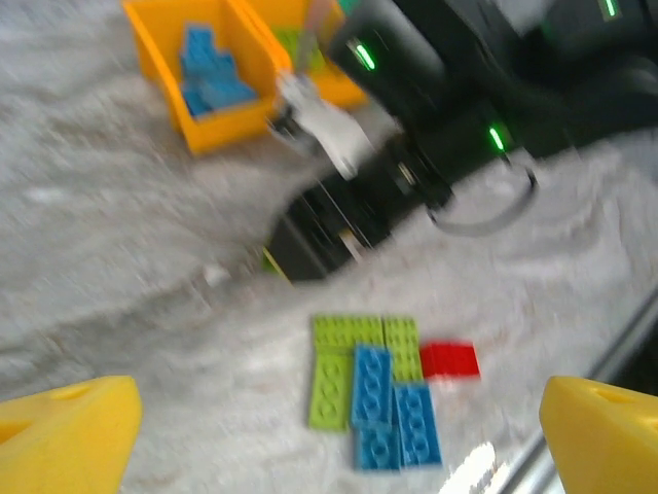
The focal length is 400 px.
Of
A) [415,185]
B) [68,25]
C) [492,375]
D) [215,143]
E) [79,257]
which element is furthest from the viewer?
[68,25]

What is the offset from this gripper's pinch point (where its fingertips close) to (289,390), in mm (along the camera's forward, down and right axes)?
(246, 85, -39)

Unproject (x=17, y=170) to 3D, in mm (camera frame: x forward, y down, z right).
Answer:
(387, -75, -306)

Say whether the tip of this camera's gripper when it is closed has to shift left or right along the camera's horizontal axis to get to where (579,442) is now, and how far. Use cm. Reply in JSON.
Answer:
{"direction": "right", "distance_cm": 4.8}

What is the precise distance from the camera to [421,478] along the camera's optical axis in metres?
0.326

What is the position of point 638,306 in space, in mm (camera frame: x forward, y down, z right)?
(460, 67, 352)

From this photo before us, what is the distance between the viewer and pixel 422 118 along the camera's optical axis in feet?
0.731

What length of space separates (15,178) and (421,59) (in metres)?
0.396

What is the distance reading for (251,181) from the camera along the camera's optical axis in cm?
43.6

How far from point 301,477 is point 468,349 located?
0.179 m

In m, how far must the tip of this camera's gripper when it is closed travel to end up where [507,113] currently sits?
0.165

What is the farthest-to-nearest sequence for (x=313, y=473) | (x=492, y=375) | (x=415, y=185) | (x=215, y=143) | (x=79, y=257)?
1. (x=215, y=143)
2. (x=492, y=375)
3. (x=79, y=257)
4. (x=313, y=473)
5. (x=415, y=185)

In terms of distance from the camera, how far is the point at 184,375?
328 mm

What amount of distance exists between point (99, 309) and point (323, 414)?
20.8cm

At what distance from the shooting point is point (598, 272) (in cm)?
47.3

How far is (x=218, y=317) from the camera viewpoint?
357 mm

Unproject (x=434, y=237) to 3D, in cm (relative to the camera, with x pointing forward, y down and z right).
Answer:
(44.9, -1.2, 11.2)

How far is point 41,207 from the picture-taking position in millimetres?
373

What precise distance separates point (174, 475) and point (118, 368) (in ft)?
0.306

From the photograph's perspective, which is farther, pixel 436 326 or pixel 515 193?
pixel 515 193

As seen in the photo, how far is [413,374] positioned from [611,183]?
1.395ft

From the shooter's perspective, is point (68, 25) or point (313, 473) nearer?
point (313, 473)

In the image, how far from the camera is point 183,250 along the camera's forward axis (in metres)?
0.381

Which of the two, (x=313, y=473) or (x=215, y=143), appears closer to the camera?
(x=313, y=473)

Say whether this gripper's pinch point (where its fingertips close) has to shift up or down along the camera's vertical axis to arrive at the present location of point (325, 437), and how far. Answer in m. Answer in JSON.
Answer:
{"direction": "down", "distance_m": 0.119}

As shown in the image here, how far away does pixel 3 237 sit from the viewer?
353mm

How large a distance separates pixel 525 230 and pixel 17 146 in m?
0.558
